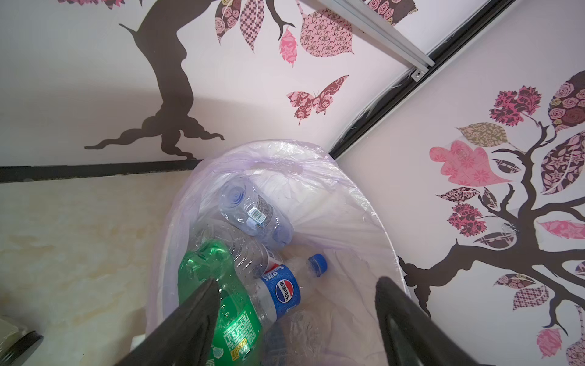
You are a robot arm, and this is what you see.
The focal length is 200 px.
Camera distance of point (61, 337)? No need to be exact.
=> 27 cm.
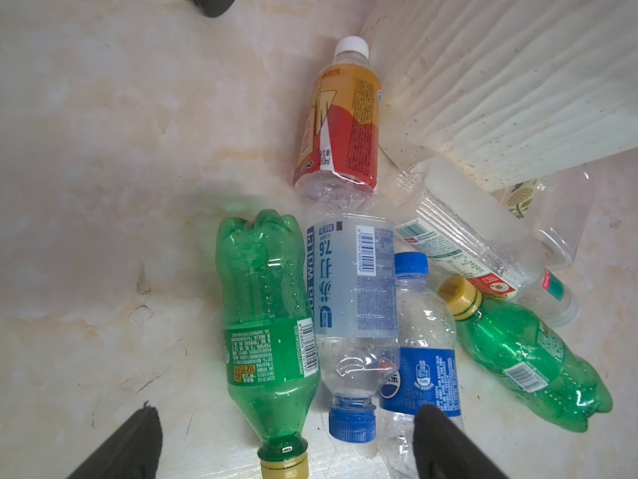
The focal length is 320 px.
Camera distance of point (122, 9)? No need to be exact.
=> 24 cm.
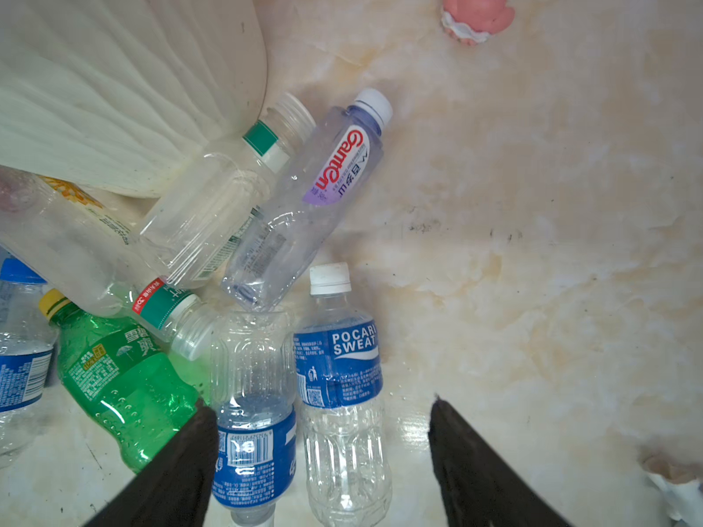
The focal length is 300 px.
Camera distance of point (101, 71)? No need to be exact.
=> 12 cm.
